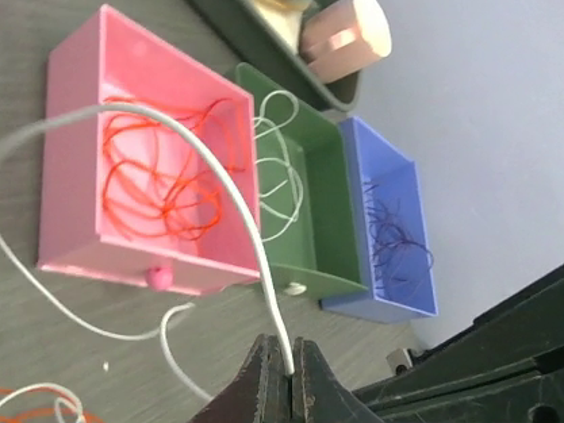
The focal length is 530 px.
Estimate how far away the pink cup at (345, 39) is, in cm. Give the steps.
True span ≈ 7.9 cm
Edges: (328, 7), (362, 68)
Apparent span = √((362 − 328)² + (68 − 7)²) = 70 px
Depth = focal length × true span ÷ apparent span = 530 × 7.9 ÷ 70 = 59.8 cm
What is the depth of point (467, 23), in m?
0.717
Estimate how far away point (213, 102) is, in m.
0.459
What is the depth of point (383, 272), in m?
0.746
